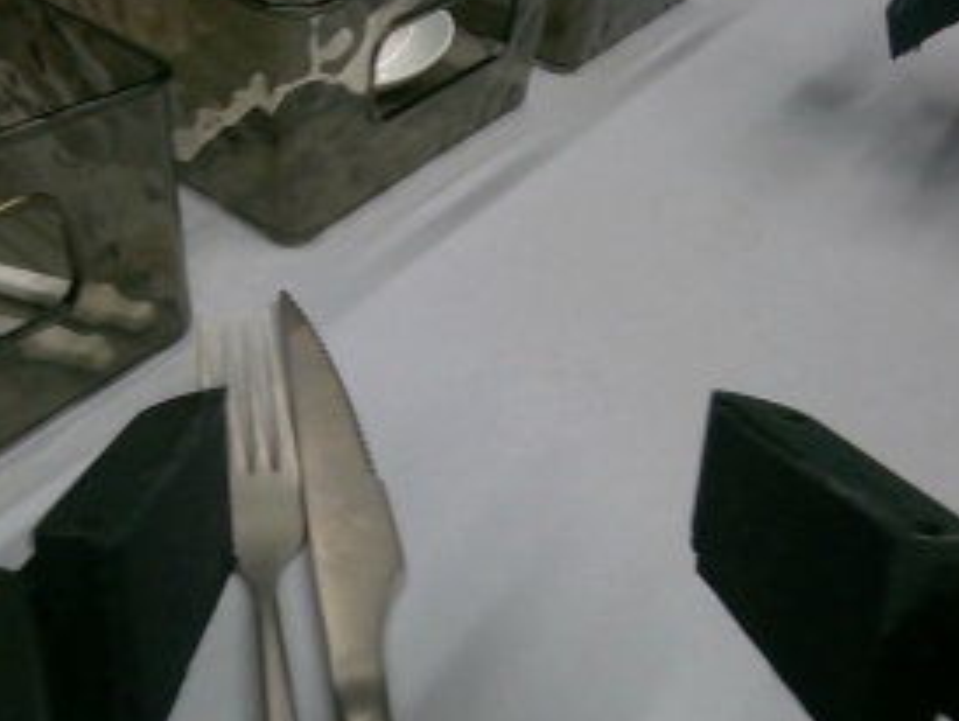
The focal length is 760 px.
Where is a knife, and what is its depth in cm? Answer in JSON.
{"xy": [351, 516], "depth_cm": 18.6}
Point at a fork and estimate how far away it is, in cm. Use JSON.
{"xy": [236, 344], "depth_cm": 22.0}
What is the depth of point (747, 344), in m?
0.241
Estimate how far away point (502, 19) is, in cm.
28.3
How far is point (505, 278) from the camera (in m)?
0.251
